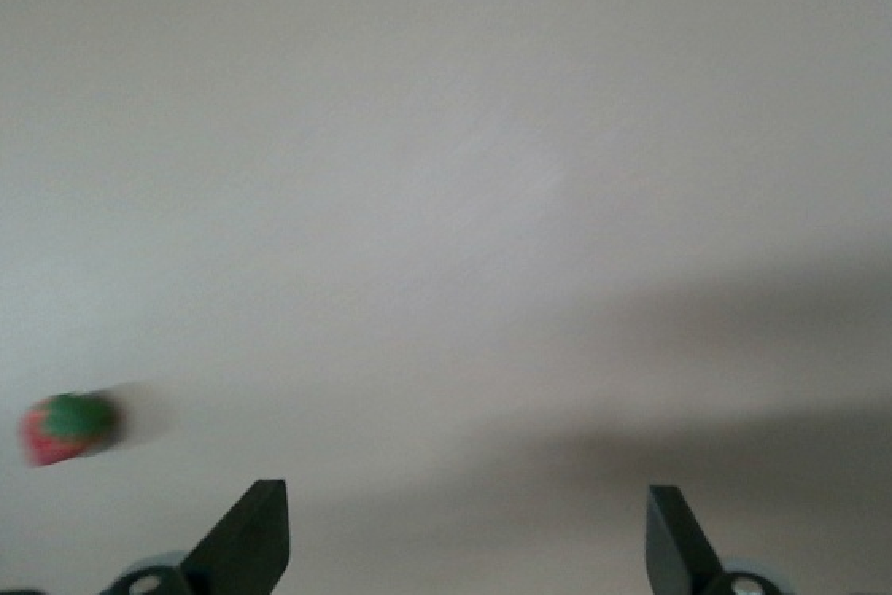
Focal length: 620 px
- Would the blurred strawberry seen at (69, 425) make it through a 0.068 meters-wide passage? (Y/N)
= Y
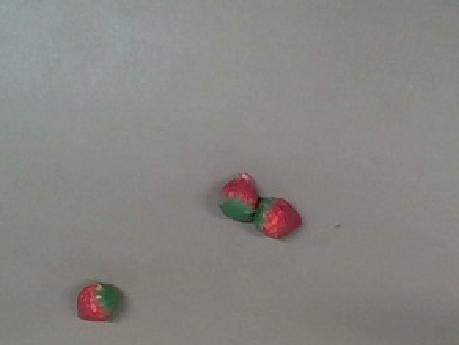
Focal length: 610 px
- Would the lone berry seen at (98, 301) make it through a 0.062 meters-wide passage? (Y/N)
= Y
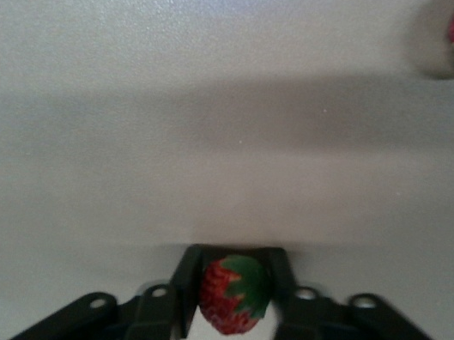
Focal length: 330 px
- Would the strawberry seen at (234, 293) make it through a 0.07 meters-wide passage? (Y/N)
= Y
